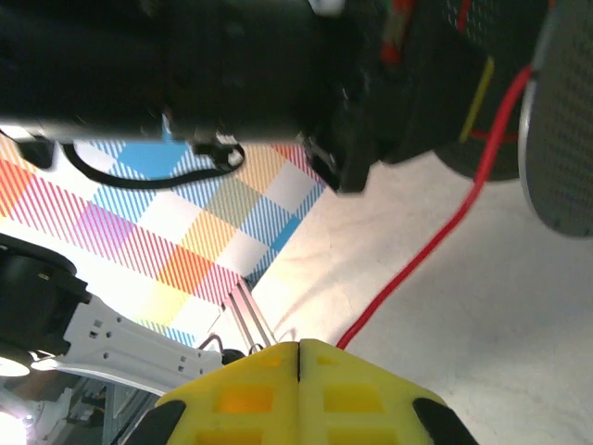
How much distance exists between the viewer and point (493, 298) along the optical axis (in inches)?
15.15

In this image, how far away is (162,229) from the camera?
69.4cm

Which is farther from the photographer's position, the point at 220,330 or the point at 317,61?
the point at 220,330

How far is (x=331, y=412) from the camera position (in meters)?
0.065

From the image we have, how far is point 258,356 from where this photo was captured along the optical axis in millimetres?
82

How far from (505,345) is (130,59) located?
39.6 centimetres

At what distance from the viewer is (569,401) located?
30.1 cm

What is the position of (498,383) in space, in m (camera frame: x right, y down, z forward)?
(0.198, 0.153, 0.345)

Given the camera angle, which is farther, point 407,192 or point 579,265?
point 407,192

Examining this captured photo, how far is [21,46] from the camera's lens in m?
0.097

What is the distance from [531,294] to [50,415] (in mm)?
1442

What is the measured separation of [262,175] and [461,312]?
454 millimetres

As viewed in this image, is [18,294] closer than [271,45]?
No

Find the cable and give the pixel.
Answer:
[416,257]

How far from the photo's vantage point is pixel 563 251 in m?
0.356

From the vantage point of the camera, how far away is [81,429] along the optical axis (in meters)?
1.162

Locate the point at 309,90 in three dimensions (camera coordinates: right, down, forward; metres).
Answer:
(0.006, -0.048, 0.130)

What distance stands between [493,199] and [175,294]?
0.607m
